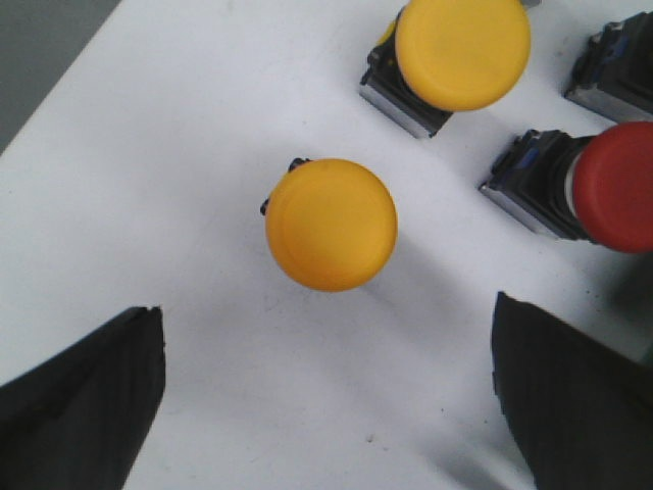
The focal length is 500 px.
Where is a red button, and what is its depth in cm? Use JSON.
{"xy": [613, 176], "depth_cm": 14.5}
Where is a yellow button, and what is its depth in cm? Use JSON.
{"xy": [330, 214], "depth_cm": 14.1}
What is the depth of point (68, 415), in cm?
7.2
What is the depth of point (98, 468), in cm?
8.2
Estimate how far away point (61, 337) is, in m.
0.214
